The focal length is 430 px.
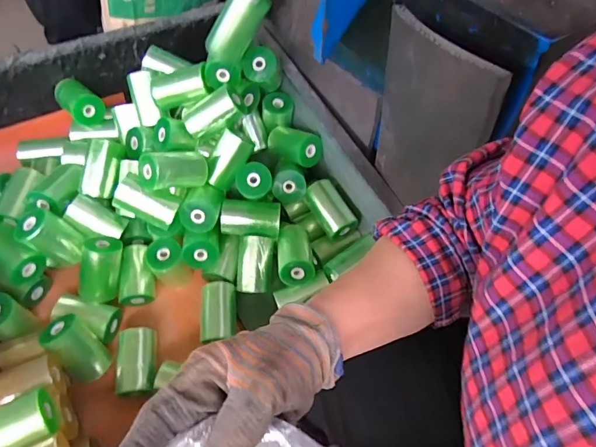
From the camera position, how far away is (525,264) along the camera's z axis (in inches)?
9.50

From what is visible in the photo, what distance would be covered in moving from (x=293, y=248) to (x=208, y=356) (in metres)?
0.546

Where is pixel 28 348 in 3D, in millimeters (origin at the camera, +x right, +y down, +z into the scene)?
(-469, 218, 733)

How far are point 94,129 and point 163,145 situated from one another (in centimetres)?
22.2

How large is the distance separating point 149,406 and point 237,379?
50 mm

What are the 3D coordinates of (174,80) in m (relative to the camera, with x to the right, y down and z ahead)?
(-0.239, -0.277, 0.821)

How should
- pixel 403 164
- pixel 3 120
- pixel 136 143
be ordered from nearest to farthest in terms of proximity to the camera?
pixel 403 164 < pixel 136 143 < pixel 3 120

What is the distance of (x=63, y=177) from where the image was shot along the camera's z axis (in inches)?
32.33

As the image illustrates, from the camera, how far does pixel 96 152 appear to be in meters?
0.805

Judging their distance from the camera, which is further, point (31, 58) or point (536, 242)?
point (31, 58)

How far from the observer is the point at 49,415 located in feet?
1.853

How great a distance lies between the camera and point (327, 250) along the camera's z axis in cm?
87.8

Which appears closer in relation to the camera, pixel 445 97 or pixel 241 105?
pixel 445 97

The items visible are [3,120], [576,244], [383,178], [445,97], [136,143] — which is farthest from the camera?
[3,120]

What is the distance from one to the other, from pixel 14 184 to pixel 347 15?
26.75 inches

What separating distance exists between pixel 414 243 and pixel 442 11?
0.379m

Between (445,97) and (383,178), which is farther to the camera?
(383,178)

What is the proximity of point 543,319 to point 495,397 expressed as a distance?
4.9 cm

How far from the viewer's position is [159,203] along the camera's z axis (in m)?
0.760

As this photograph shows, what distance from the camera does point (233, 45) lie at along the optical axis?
0.748 m

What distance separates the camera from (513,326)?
24.4cm

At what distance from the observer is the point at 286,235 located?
0.818 meters

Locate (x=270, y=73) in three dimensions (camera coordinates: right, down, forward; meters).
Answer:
(-0.054, -0.292, 0.835)
